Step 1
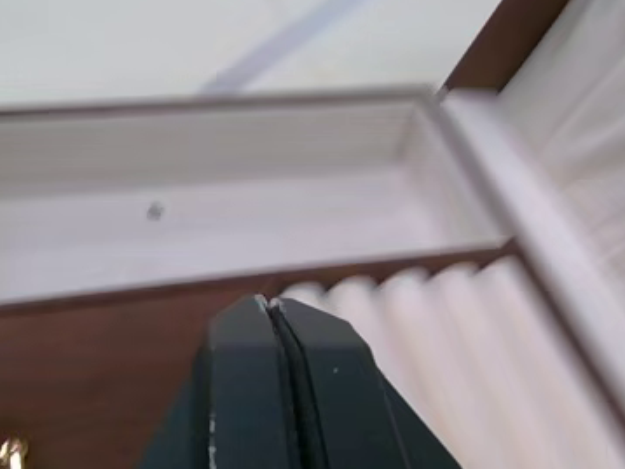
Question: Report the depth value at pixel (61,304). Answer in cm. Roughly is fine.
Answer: about 14 centimetres

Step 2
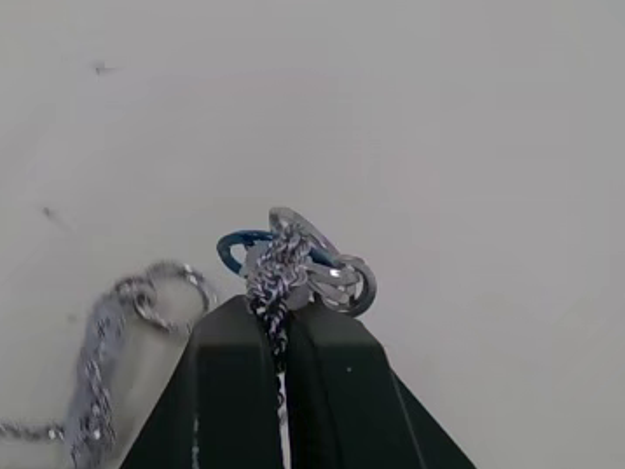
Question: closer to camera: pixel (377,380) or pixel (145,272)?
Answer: pixel (377,380)

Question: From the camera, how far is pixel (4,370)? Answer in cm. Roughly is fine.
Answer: about 14 centimetres

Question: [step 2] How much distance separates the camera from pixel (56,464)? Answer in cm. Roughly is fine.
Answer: about 13 centimetres

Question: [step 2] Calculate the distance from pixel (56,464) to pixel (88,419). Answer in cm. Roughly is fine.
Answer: about 1 centimetre

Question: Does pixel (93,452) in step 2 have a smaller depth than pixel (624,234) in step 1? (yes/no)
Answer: yes

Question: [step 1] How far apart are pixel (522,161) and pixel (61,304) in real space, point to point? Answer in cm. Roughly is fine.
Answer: about 15 centimetres

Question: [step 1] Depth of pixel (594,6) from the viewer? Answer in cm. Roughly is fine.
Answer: about 21 centimetres

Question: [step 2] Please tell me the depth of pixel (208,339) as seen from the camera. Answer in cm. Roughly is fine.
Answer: about 8 centimetres

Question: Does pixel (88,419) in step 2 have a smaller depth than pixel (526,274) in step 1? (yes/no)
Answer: yes

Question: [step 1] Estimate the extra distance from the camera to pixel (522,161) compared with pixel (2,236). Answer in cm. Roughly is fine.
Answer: about 3 centimetres

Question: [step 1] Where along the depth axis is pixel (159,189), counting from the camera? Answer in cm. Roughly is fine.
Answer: about 21 centimetres

